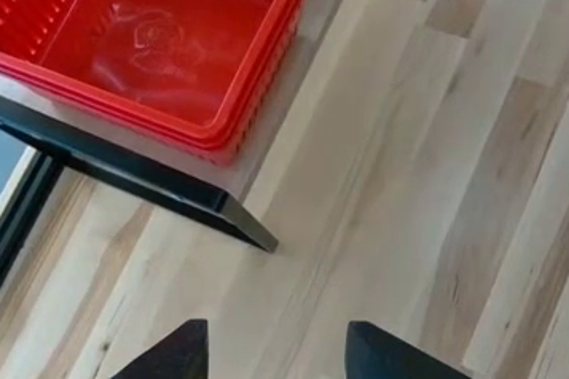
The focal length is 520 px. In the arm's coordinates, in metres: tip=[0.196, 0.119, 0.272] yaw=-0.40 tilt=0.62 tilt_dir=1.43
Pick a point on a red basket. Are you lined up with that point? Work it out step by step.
Red basket: pixel (149, 43)
Going straight down, the gripper lands at: (325, 376)
Offset right in the image ≈ -0.090 m
Offset up in the image ≈ 0.184 m
Image right, in the arm's axes = (cos(yaw), sin(yaw)) = (cos(-0.40), sin(-0.40)) = (0.921, -0.389)
Image up, in the arm's axes = (-sin(yaw), cos(yaw)) = (0.389, 0.921)
Move = offset right * image right + offset up * image up = -0.090 * (0.921, -0.389) + 0.184 * (0.389, 0.921) = (-0.011, 0.204) m
Goal = tip + move = (0.196, 0.119) + (-0.011, 0.204) = (0.185, 0.323) m
Distance to move = sqrt((-0.011)^2 + 0.204^2) = 0.204 m
Lined up (within 0.02 m)? 0.204 >= 0.02, so no
